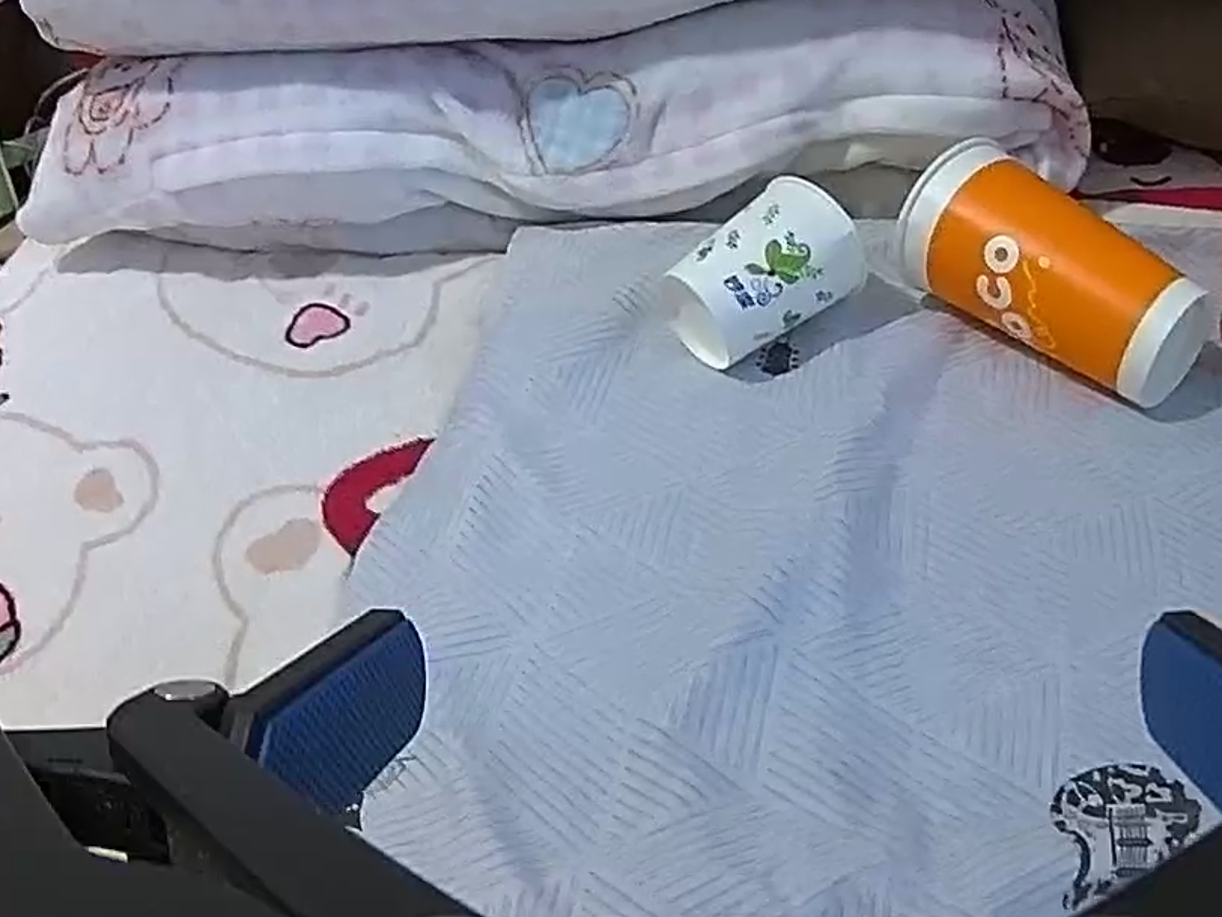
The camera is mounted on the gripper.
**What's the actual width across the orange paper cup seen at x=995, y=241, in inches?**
Approx. 2.6 inches

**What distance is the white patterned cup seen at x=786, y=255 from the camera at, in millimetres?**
Approx. 512 millimetres

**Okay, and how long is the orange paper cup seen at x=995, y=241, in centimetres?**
Approx. 15.0 centimetres

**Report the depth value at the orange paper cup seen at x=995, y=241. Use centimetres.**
Approx. 49.4 centimetres

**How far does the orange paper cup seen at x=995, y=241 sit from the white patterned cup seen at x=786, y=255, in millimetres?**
Approx. 95 millimetres

